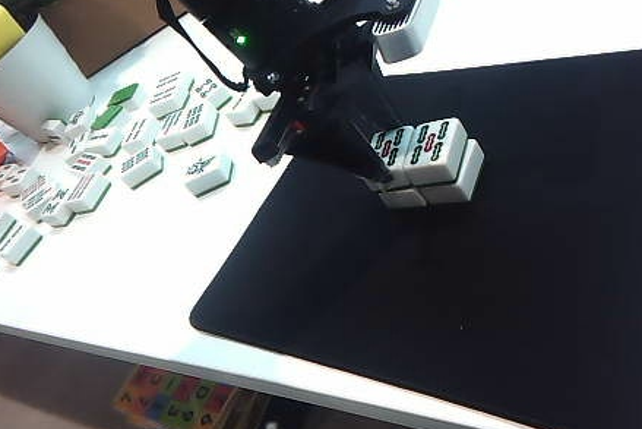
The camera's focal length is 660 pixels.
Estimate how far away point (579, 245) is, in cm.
39.6
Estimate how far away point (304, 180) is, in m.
0.589
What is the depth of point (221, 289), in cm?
55.0
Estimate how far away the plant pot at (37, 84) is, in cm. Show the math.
Physical size: about 10.9 cm
Edge pixels: (2, 57), (55, 118)
Apparent size = sqrt((55 - 2)^2 + (118 - 57)^2) = 81 px
Depth = focal length * physical size / apparent size = 660 * 10.9 / 81 = 88.8 cm
